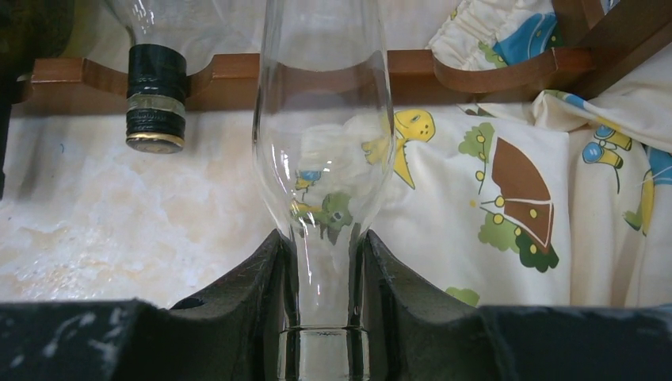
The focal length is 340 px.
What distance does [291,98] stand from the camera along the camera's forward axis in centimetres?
13.7

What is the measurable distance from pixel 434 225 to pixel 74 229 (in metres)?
0.205

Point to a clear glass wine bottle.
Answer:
[325, 119]

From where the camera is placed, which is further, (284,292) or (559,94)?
(559,94)

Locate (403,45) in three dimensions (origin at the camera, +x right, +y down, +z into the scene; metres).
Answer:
(0.048, -0.104, 0.243)

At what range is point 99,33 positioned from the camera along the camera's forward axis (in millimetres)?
235

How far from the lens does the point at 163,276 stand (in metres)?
0.194

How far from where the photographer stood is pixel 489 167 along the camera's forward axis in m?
0.156

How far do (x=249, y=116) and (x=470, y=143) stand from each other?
138mm

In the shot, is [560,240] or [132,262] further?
[132,262]

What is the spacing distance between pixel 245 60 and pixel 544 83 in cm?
17.6

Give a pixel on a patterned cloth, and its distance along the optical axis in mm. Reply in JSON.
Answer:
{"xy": [491, 174], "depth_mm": 154}

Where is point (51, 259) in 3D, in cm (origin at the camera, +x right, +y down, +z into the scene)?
(-16.5, 3.8, 19.5)

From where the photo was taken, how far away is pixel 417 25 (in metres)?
0.248

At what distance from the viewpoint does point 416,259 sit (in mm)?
170

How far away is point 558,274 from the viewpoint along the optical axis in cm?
14.6

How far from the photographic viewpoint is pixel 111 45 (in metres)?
0.234

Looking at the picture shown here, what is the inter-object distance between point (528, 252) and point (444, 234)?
3.6 centimetres

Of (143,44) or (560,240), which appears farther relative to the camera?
(143,44)
